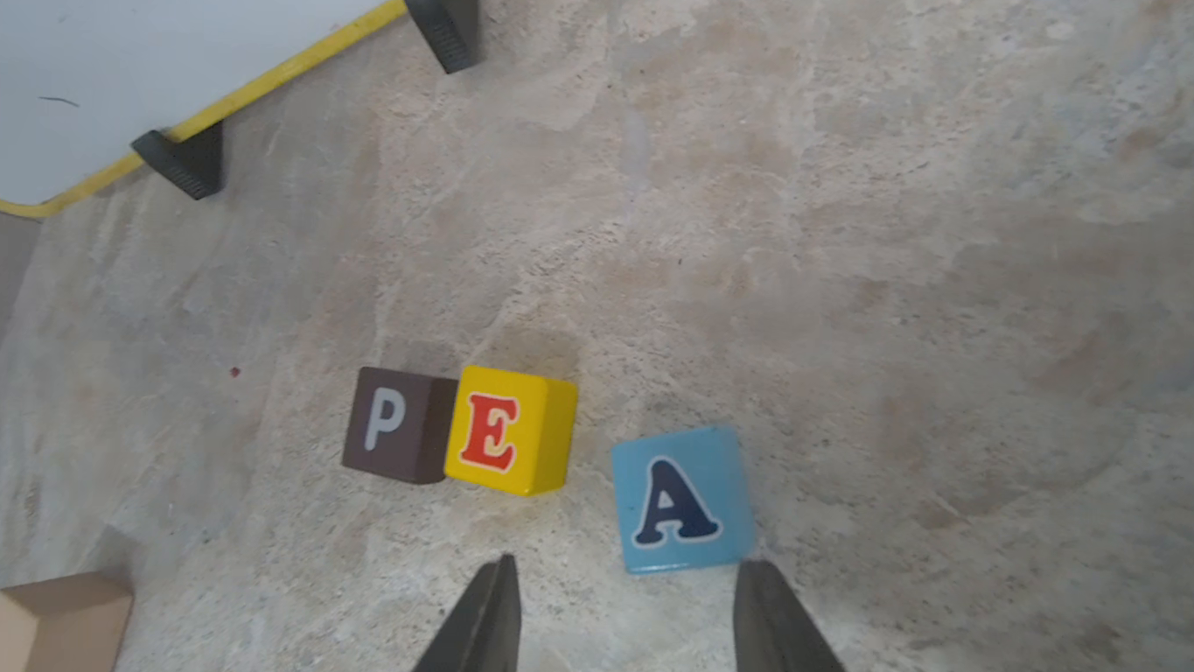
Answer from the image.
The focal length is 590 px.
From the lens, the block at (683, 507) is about 14.1 cm away.
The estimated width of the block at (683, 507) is 3.2 cm.
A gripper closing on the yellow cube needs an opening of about 3.4 cm.
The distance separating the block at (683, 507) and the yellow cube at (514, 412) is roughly 5.3 cm.
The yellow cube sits 16.4 cm from the camera.
